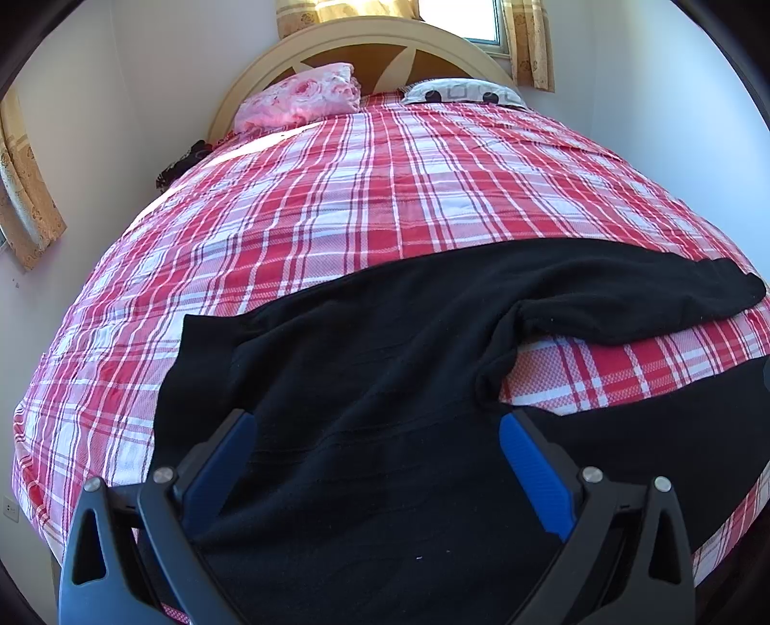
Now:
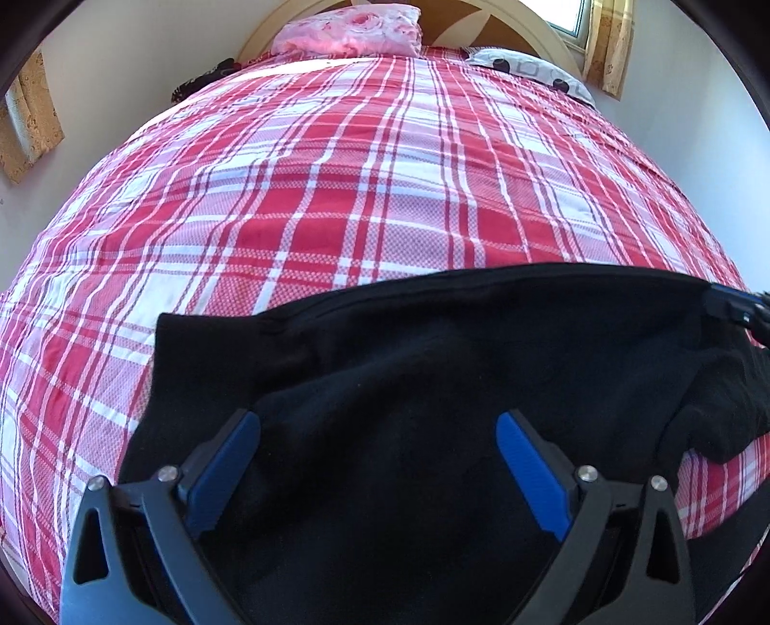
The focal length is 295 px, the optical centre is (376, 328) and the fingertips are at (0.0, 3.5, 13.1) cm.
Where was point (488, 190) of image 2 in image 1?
[383, 217]
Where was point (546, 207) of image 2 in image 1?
[430, 214]
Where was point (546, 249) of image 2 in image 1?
[419, 243]
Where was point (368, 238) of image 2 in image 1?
[297, 267]
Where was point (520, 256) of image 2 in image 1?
[394, 253]
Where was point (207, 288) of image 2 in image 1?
[209, 312]
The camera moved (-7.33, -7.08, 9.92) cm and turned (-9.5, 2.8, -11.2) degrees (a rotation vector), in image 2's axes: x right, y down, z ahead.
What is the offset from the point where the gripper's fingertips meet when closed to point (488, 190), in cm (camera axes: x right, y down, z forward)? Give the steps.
Match in image 1: (383, 217)
Lens distortion: too large to triangulate
Depth by eye ≈ 21.8 cm
Right of the camera ≈ 9.5 cm
Down from the camera ≈ -11.7 cm
Offset = (right, down, depth) − fingertips = (9.5, -11.7, 21.8) − (0.0, 3.5, 13.1) = (9.5, -15.2, 8.7) cm
Between the fingers? no
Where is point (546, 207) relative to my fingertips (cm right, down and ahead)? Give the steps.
Match in image 1: (430, 214)
Lens distortion: too large to triangulate
Depth by eye ≈ 21.6 cm
Right of the camera ≈ 15.3 cm
Down from the camera ≈ -10.8 cm
Offset = (right, down, depth) − fingertips = (15.3, -10.8, 21.6) − (0.0, 3.5, 13.1) = (15.3, -14.3, 8.5) cm
Between the fingers? no
